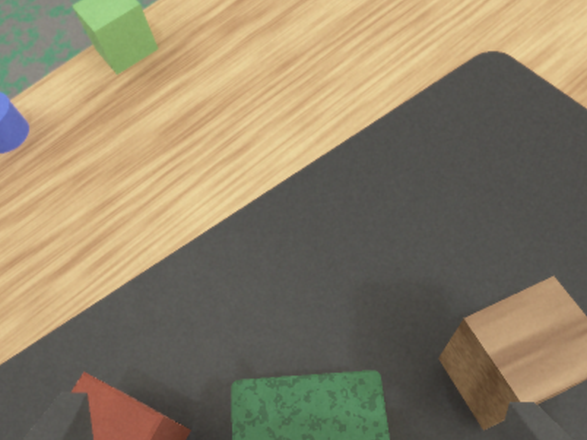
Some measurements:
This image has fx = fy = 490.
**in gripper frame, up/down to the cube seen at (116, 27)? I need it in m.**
Up 0.090 metres.

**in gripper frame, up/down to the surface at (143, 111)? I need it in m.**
Up 0.042 metres.

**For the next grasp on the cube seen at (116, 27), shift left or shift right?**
Left.

